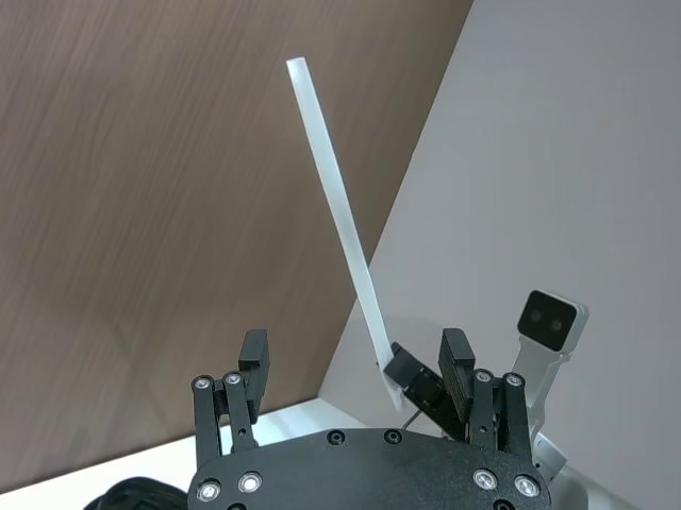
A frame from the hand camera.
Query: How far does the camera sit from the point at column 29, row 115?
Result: about 0.295 m
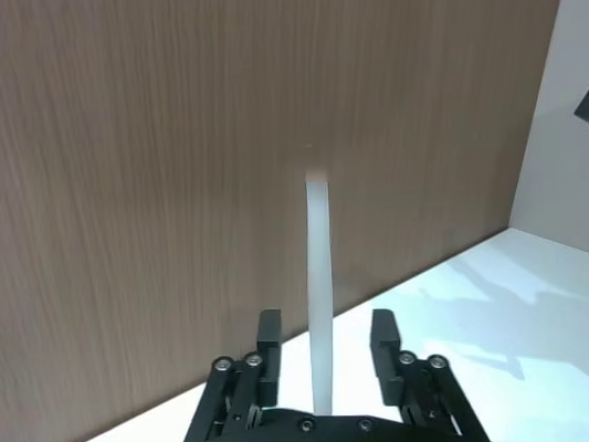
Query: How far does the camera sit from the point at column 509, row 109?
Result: about 0.607 m
